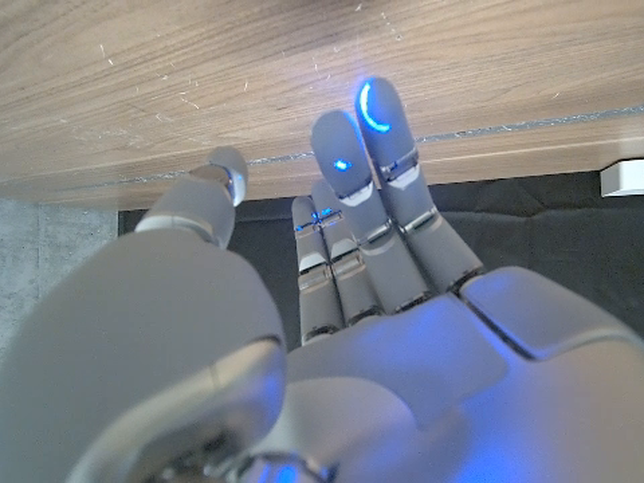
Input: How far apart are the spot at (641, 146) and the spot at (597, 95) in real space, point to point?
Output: 22.2 cm
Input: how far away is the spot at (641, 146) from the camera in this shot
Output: 37.0 cm
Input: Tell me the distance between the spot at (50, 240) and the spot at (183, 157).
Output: 70.3 cm
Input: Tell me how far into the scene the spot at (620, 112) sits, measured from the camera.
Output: 28.2 cm
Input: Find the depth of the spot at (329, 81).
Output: 25.8 cm
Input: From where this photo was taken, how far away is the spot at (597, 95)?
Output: 25.4 cm
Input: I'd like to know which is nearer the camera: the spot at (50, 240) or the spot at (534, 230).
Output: The spot at (534, 230)
